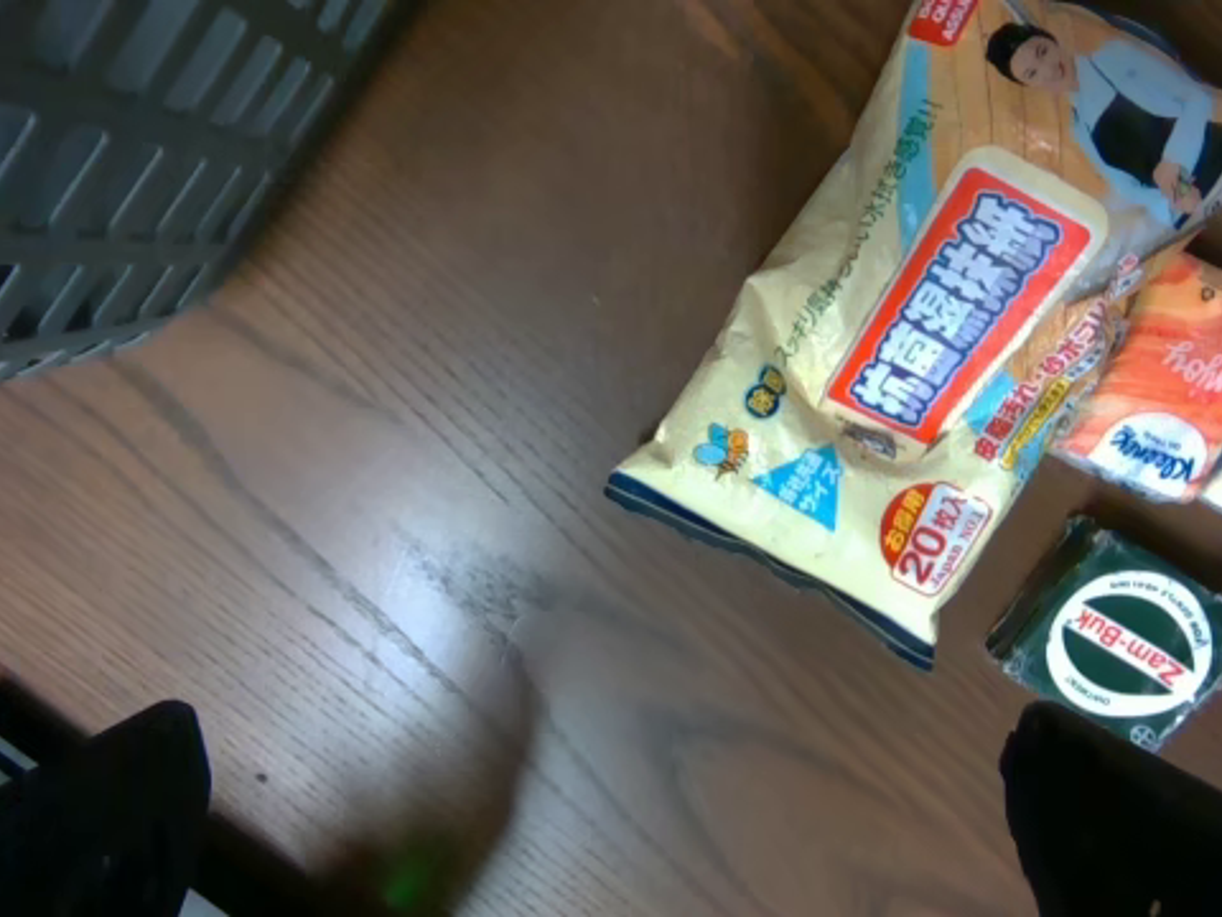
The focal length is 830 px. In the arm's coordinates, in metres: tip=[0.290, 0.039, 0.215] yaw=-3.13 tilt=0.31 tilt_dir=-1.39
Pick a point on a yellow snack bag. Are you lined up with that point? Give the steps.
Yellow snack bag: at (948, 332)
Spot straight below the gripper: (624, 474)
Gap right in the picture ≈ 0.104 m
Gap up in the picture ≈ 0.050 m
Picture right, in the arm's axes = (cos(yaw), sin(yaw)) = (cos(-3.13), sin(-3.13)) = (-1.000, -0.012)
Picture up, in the arm's axes = (-sin(yaw), cos(yaw)) = (0.012, -1.000)
Move = gap right * picture right + gap up * picture up = 0.104 * (-1.000, -0.012) + 0.050 * (0.012, -1.000) = (-0.103, -0.051) m
Goal = tip + move = (0.290, 0.039) + (-0.103, -0.051) = (0.187, -0.012) m
Length of the move = sqrt((-0.103)^2 + (-0.051)^2) = 0.115 m
Lined up (within 0.02 m)? 0.115 >= 0.02, so no
